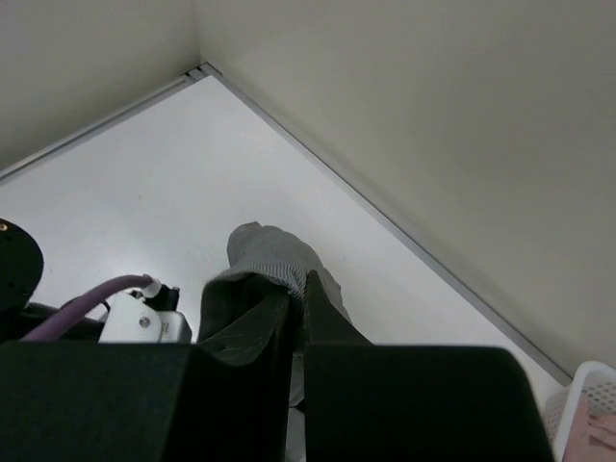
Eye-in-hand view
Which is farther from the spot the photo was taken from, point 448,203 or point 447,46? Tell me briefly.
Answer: Point 448,203, I'd say.
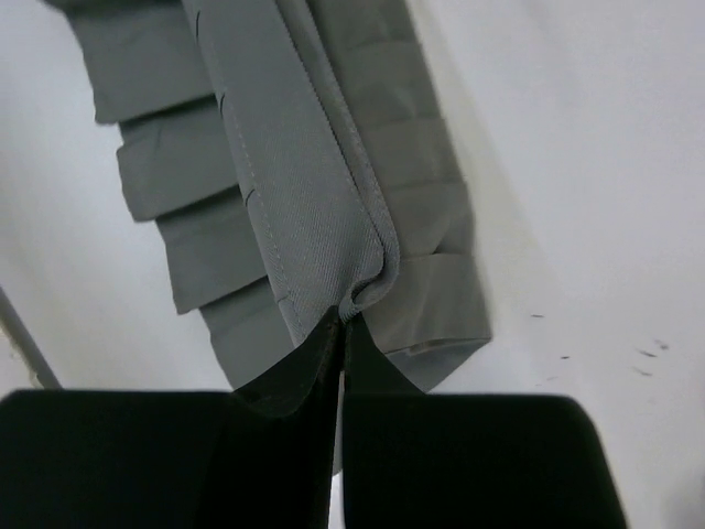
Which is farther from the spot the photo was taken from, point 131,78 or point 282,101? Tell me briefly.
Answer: Point 131,78, I'd say.
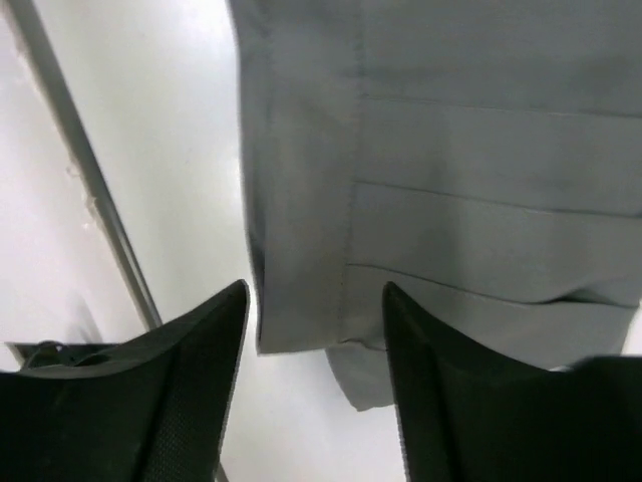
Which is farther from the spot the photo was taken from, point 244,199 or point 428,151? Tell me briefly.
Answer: Point 244,199, I'd say.
